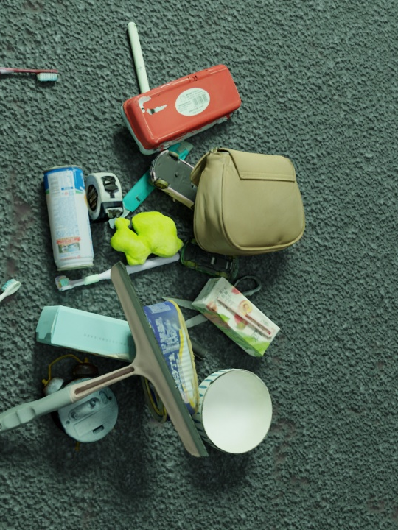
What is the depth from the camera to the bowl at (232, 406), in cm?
95.7
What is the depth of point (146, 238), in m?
0.933
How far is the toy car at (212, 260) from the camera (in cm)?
98.4
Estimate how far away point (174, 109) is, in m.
0.954
